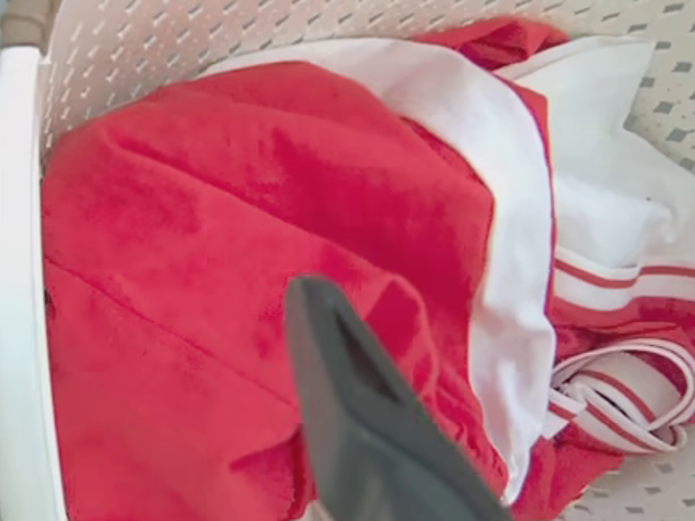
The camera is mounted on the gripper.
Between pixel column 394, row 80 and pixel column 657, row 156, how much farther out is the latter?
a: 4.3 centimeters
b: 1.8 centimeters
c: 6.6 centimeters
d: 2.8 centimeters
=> c
